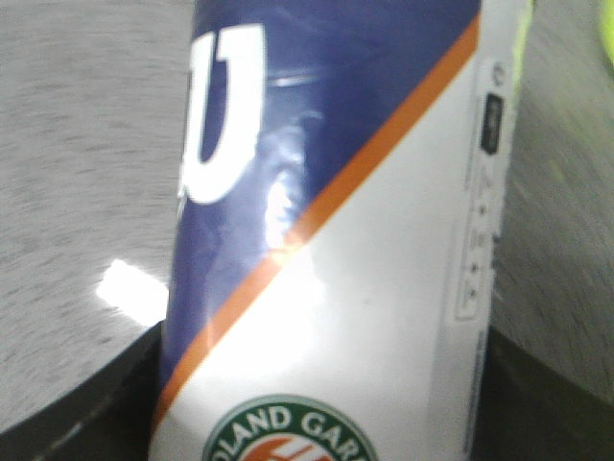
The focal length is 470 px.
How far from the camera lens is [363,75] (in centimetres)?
7.8

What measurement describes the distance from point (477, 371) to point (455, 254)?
24 millimetres

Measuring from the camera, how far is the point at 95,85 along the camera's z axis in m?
0.261

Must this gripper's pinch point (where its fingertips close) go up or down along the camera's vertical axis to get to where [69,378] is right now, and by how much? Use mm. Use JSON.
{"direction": "down", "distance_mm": 50}

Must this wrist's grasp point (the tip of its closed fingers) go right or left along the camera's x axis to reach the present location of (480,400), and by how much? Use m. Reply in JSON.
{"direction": "right", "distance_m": 0.031}

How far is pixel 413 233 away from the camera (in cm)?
8.2

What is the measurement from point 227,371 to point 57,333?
20.7 cm

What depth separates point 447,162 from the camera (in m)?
0.082

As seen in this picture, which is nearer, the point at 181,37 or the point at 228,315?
the point at 228,315

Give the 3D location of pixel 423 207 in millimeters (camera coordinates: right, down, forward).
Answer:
(21, -2, 82)

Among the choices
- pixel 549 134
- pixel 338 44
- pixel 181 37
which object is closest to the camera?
pixel 338 44

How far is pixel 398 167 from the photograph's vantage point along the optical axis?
0.080m

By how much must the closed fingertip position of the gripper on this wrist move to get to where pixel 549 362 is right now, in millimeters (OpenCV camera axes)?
(112, 35, 107)

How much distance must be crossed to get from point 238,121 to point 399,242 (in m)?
0.034

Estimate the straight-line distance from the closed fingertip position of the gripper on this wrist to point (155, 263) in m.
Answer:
0.154

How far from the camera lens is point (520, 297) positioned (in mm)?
227

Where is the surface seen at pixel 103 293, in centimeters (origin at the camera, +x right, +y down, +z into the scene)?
(-10.5, 3.9, 24.8)

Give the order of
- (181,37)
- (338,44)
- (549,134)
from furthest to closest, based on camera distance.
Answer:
1. (181,37)
2. (549,134)
3. (338,44)

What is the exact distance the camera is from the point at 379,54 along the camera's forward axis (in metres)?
0.078

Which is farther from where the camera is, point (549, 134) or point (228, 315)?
point (549, 134)

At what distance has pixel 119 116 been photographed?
0.847ft

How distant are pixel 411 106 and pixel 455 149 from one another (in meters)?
0.011

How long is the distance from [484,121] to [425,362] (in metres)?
0.044

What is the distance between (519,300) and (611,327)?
0.043 m

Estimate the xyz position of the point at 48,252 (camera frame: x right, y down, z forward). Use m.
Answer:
(-0.136, 0.017, 0.254)

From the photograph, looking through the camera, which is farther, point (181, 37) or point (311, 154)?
point (181, 37)

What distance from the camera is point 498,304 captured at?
8.97 inches
